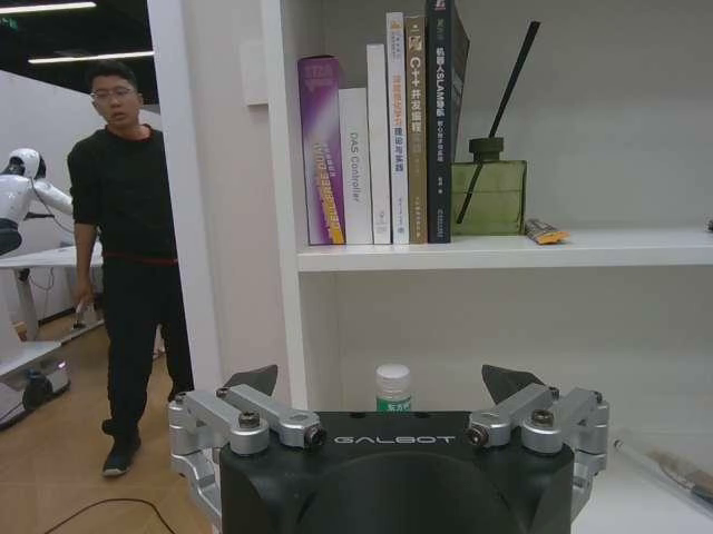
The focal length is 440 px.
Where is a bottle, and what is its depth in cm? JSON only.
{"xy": [392, 375], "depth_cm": 49.3}
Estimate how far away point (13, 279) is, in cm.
320.9
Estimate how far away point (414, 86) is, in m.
0.454
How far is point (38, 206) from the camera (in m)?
2.756
